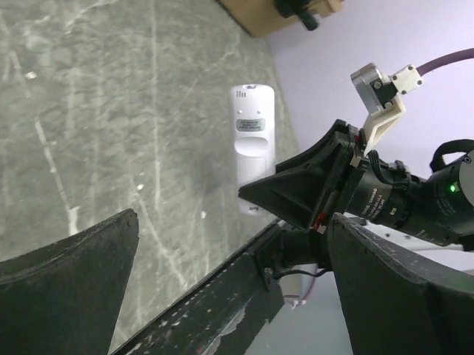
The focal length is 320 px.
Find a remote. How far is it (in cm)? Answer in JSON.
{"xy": [252, 97], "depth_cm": 29.2}
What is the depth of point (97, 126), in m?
0.321
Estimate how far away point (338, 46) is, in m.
0.726
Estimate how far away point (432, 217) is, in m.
0.273
